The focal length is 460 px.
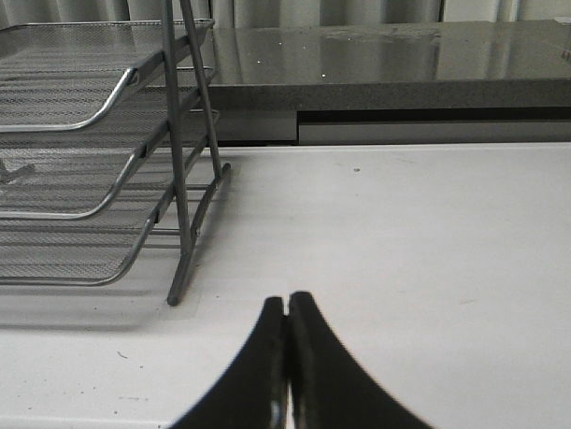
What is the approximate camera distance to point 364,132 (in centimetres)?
68.0

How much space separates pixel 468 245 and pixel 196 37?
336mm

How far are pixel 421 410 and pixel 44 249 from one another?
0.38m

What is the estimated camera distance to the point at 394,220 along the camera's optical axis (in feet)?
1.65

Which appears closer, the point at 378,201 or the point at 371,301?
the point at 371,301

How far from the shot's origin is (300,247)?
46.3 centimetres

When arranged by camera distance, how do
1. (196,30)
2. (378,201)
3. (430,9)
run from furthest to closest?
(430,9)
(378,201)
(196,30)

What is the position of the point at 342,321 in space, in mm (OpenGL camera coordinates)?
(46, -85, -370)

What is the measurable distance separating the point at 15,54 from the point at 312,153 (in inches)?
15.69

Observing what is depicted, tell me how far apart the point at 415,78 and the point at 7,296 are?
1.848ft

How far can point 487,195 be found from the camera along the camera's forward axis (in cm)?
54.2

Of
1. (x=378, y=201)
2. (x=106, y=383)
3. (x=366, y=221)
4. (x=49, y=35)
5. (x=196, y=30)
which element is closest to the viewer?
(x=106, y=383)

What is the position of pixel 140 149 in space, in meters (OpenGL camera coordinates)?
(-0.109, 0.049, -0.347)

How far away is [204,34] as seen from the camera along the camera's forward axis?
52.0cm

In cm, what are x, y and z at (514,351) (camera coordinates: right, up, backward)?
(16.5, -9.9, -33.7)

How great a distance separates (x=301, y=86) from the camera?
2.109 feet

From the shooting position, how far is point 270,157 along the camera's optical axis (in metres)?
0.66

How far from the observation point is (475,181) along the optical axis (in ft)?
1.88

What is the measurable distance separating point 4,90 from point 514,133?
63.7 centimetres

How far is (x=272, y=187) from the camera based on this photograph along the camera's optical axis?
580 mm

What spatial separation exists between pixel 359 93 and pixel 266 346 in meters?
0.60

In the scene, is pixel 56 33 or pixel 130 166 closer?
pixel 130 166

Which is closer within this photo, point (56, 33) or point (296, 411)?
point (296, 411)
